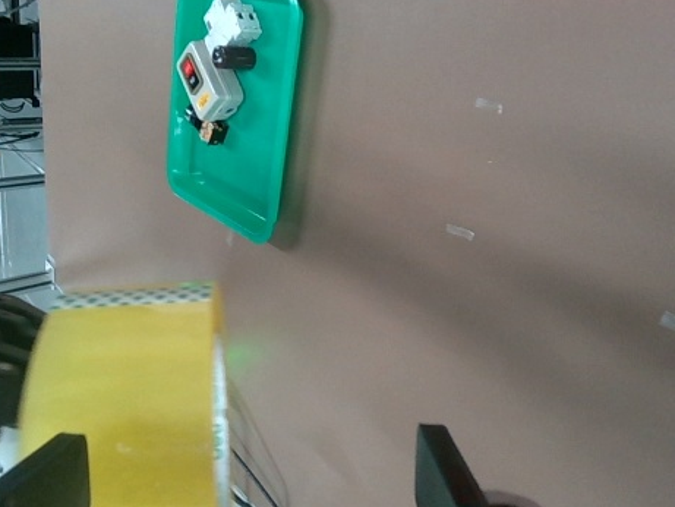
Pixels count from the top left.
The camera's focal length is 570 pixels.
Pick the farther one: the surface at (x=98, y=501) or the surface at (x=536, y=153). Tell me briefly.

The surface at (x=536, y=153) is further away.

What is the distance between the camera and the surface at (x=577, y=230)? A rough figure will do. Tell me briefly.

I'd estimate 508 mm.

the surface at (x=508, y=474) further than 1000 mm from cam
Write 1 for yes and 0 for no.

0

